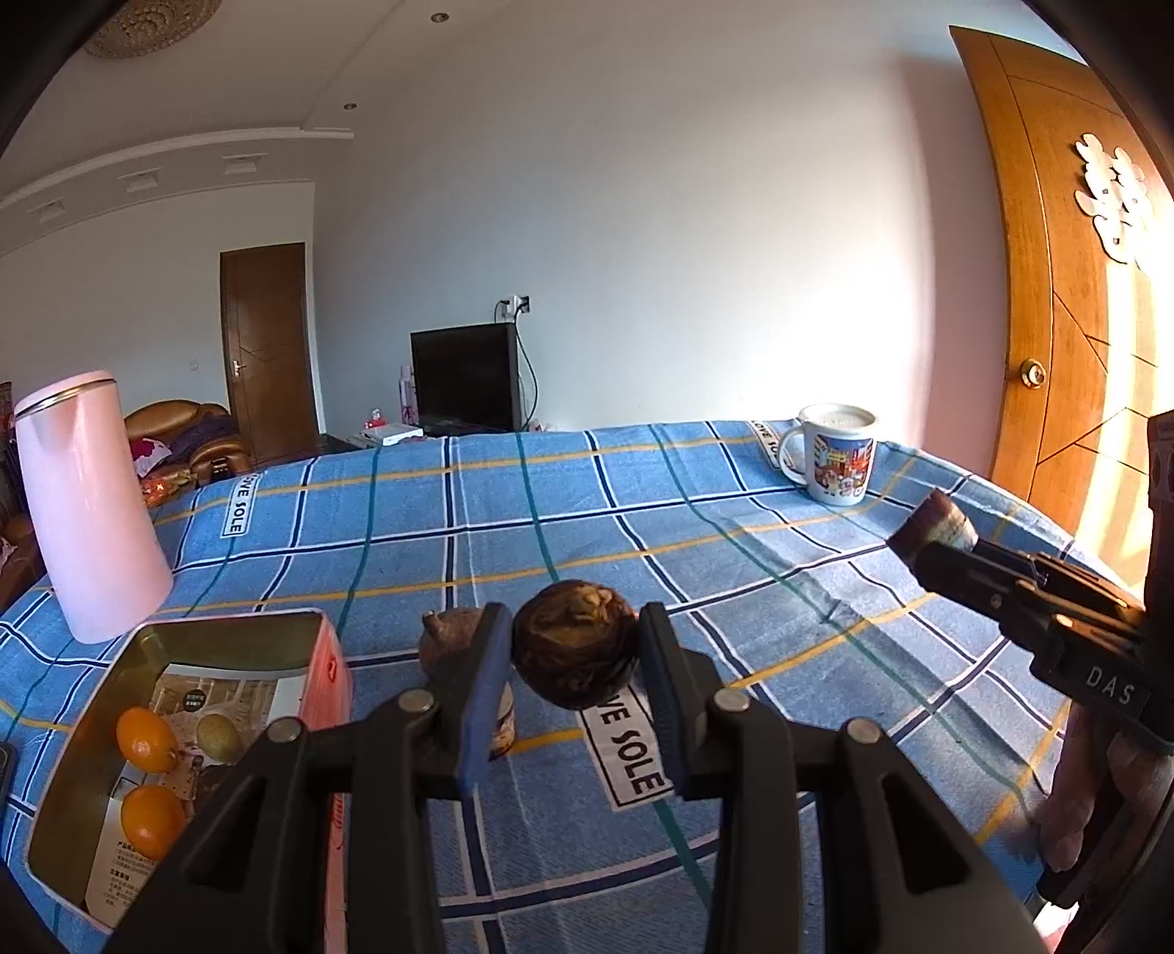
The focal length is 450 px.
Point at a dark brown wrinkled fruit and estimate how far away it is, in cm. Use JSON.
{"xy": [574, 644], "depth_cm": 11.4}
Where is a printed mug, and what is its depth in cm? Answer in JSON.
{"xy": [837, 456], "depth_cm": 41.8}
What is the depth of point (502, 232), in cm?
166.4
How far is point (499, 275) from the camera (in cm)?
175.4
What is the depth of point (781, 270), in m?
1.016
